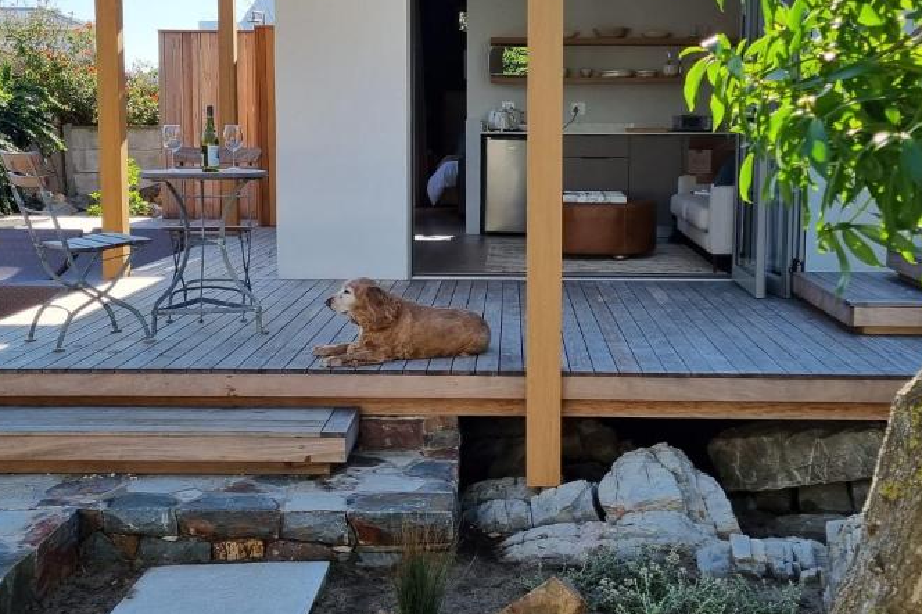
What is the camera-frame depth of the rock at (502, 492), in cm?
402.0
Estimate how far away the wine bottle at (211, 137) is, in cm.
523.4
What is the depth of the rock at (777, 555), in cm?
347.5
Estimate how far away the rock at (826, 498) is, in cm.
436.3
